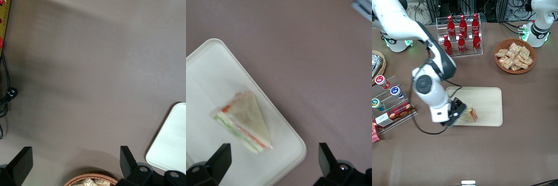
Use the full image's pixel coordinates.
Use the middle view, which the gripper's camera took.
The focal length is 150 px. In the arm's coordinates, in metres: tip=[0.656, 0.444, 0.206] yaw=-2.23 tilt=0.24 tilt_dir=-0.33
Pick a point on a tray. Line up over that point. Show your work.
Tray: at (195, 93)
Going straight down, the gripper lands at: (289, 123)
Gap right in the picture ≈ -0.241 m
Gap up in the picture ≈ 0.080 m
Picture right, in the arm's axes = (cos(yaw), sin(yaw)) = (cos(-2.23), sin(-2.23)) = (-0.612, -0.790)
Picture up, in the arm's axes = (-sin(yaw), cos(yaw)) = (0.790, -0.612)
Move = gap right * picture right + gap up * picture up = -0.241 * (-0.612, -0.790) + 0.080 * (0.790, -0.612) = (0.211, 0.141) m
Goal = tip + move = (0.656, 0.444) + (0.211, 0.141) = (0.867, 0.585) m
Length of the move = sqrt(0.211^2 + 0.141^2) = 0.254 m
Lined up before the move (within 0.02 m)? 0.254 >= 0.02, so no
